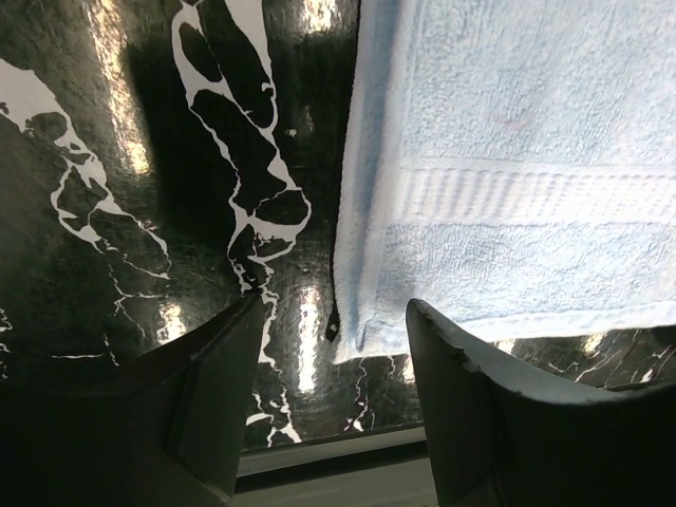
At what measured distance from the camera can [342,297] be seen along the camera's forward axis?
0.161 meters

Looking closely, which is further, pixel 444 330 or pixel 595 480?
pixel 444 330

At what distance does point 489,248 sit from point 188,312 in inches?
4.52

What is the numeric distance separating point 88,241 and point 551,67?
14.9 centimetres

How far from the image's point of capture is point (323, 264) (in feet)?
0.493

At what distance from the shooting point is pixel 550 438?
0.164 feet

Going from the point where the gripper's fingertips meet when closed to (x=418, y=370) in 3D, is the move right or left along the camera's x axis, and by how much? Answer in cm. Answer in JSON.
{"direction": "right", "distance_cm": 2.7}

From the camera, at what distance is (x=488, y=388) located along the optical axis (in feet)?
0.240

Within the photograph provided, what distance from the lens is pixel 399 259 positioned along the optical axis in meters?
0.154

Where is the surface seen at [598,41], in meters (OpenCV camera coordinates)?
(0.075, -0.063, 0.118)

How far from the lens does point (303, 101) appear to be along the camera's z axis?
115 millimetres

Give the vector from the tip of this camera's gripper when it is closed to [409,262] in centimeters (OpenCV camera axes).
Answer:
(2.8, -1.7, 0.6)

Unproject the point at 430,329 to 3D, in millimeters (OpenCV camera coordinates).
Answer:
(25, 20, 115)

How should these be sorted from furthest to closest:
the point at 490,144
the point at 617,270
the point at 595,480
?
the point at 617,270, the point at 490,144, the point at 595,480

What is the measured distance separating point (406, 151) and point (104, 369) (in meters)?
0.137

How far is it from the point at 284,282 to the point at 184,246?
1.47 inches

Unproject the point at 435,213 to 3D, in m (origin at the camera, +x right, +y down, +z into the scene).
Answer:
(0.034, -0.015, 0.146)

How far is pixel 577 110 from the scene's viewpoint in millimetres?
130

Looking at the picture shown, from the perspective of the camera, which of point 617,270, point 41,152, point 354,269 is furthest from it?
point 617,270

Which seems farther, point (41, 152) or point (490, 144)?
point (490, 144)

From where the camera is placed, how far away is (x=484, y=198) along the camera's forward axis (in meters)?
0.144

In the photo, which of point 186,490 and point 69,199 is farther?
point 69,199

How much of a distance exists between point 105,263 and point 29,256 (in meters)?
0.021

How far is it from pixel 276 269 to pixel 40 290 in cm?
7.5

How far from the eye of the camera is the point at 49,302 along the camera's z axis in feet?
0.439

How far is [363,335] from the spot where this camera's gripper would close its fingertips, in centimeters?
3.3

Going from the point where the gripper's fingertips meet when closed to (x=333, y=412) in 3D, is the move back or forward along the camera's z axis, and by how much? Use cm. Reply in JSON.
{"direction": "forward", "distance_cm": 5.6}
